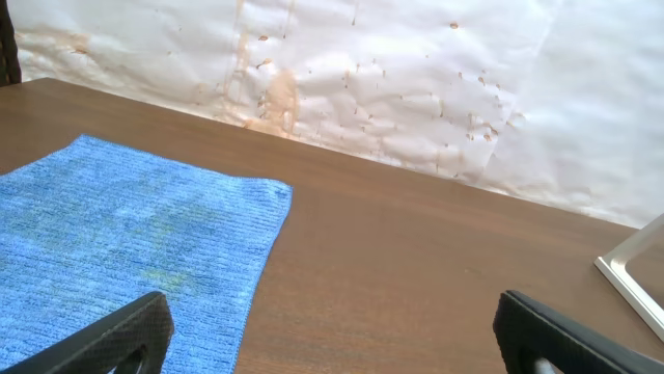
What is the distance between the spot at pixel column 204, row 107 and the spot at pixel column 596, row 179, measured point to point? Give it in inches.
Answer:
28.7 inches
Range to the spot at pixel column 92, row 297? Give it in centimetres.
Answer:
26.0 centimetres
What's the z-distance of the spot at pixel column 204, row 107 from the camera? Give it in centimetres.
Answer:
61.0 centimetres
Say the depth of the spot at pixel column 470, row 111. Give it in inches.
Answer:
22.6 inches
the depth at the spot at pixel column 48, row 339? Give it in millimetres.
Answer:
228 millimetres
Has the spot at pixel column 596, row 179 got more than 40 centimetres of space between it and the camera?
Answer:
Yes
